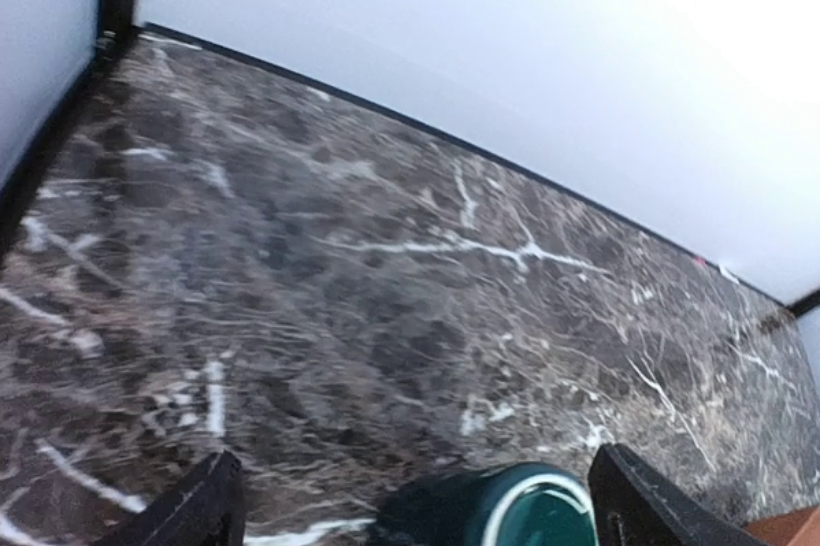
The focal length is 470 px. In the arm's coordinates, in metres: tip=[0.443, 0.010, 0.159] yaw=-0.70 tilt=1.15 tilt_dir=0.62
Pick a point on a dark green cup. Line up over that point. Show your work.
Dark green cup: at (524, 509)
Where the gripper would land: (272, 507)
Gap right in the picture: about 0.082 m
Gap up in the picture: about -0.003 m
Picture right, in the arm's axes = (cos(yaw), sin(yaw)) = (cos(-0.70), sin(-0.70)) = (0.765, -0.644)
Picture up, in the arm's axes = (-sin(yaw), cos(yaw)) = (0.644, 0.765)
Move = gap right * picture right + gap up * picture up = 0.082 * (0.765, -0.644) + (-0.003) * (0.644, 0.765) = (0.061, -0.055) m
Goal = tip + move = (0.443, 0.010) + (0.061, -0.055) = (0.504, -0.045) m
Length of the move = sqrt(0.061^2 + (-0.055)^2) = 0.082 m
Lined up already (within 0.02 m)? 0.082 >= 0.02, so no
